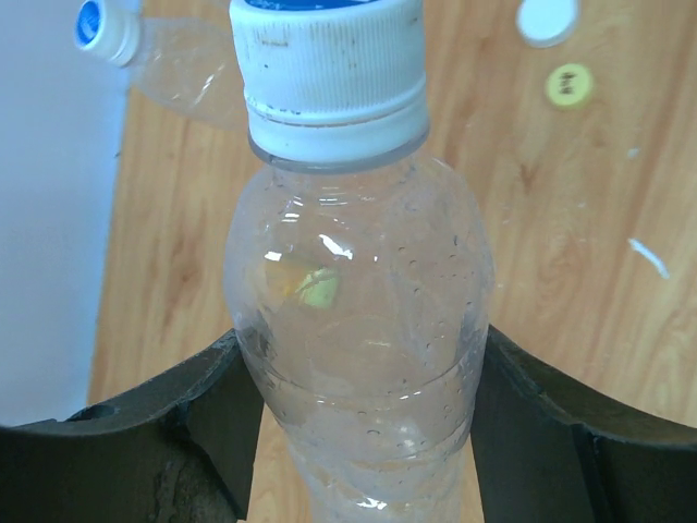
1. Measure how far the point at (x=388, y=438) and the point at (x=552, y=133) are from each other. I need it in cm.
30.2 cm
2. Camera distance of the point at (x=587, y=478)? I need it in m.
0.064 m
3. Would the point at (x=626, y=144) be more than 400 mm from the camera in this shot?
no
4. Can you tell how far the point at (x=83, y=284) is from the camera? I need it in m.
0.637 m
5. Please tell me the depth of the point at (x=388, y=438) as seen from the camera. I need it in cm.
10.0 cm
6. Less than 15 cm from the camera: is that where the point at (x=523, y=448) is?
yes
